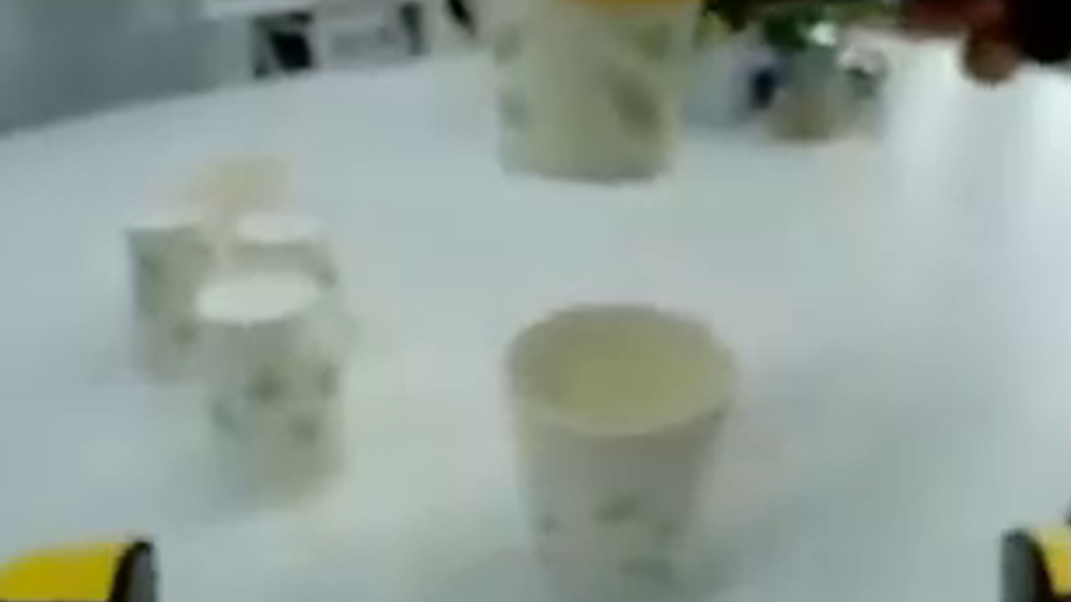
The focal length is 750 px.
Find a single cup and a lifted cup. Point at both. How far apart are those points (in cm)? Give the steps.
Single cup: pixel (617, 453), depth ≈ 19.8 cm
Lifted cup: pixel (589, 54), depth ≈ 19.1 cm
Offset across the image ≈ 10.7 cm
Depth offset = 19.8 - 19.1 = 0.7 cm
Straight-line distance = √(offset across the image² + depth offset²) = √(10.7² + 0.7²) = 10.7 cm
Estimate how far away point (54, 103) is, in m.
0.935
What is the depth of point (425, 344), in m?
0.405
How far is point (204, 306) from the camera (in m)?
0.267
